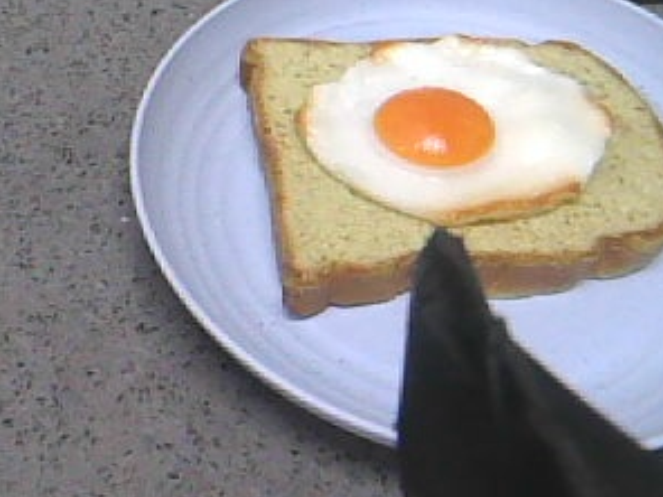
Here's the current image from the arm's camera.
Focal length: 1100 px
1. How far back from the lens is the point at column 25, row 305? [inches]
14.0in
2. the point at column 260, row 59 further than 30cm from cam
Yes
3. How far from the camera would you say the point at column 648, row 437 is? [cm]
31.7cm
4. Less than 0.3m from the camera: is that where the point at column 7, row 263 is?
No
